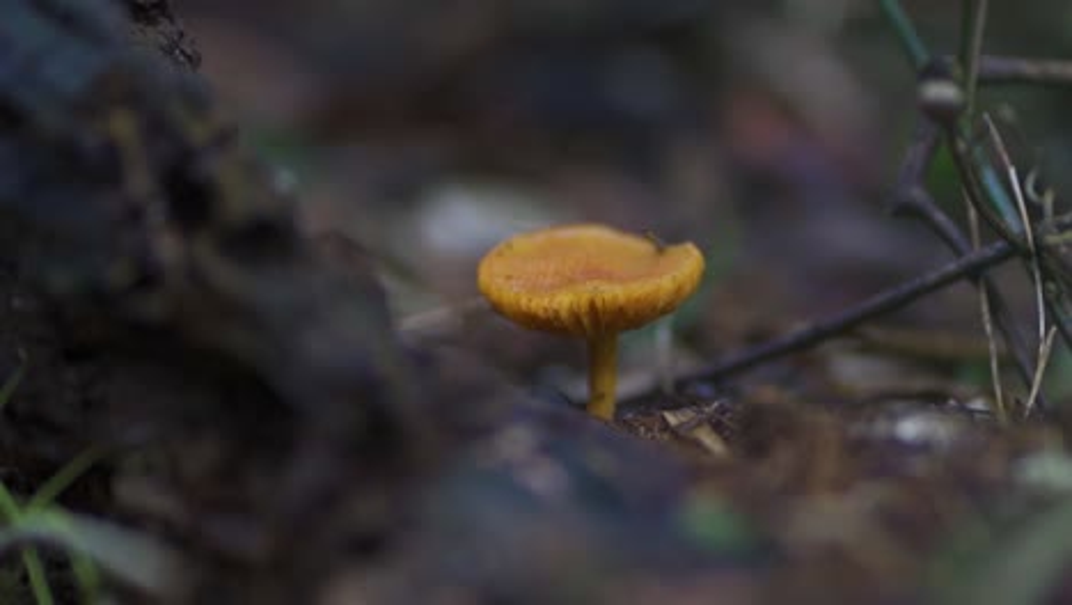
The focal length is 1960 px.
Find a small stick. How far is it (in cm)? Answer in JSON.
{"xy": [850, 315], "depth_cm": 32.4}
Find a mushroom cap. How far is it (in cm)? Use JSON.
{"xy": [587, 278], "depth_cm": 30.8}
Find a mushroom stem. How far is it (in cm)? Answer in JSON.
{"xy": [603, 374], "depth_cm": 31.7}
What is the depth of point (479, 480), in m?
0.23
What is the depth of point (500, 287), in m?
0.29
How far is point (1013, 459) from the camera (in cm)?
24.0
